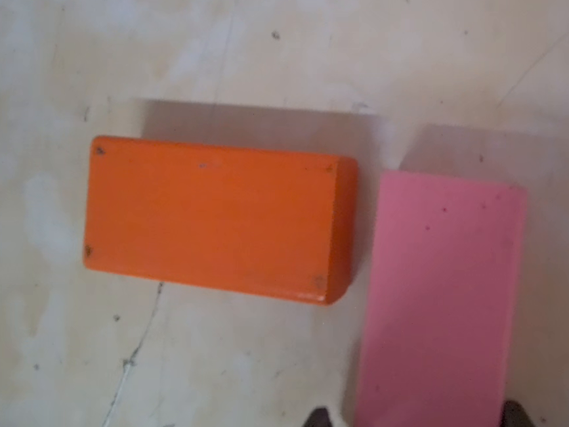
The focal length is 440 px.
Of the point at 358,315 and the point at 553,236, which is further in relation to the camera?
the point at 358,315

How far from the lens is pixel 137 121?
0.130 metres

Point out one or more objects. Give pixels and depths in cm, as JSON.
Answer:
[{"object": "orange block", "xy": [212, 217], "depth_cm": 10.3}, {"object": "pink block", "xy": [435, 339], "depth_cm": 8.2}]

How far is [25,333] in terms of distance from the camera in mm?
148

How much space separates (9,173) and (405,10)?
0.119 meters

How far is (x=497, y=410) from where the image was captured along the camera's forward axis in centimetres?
7.8

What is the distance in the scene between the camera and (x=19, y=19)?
0.145m

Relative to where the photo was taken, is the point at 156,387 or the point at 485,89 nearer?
the point at 485,89

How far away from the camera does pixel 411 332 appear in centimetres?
8.4

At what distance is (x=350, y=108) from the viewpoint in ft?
0.338

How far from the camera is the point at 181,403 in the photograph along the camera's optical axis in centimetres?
12.7

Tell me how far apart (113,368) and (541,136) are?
0.402ft

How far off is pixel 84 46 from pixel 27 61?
19mm

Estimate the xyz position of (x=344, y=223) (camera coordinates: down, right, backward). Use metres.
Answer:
(0.002, 0.014, -0.097)

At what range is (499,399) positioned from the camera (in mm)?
78

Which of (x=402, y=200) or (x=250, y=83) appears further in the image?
(x=250, y=83)

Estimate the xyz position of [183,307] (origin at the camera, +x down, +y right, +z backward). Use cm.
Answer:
(2.2, -2.4, -12.6)

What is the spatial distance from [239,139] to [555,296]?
0.082m
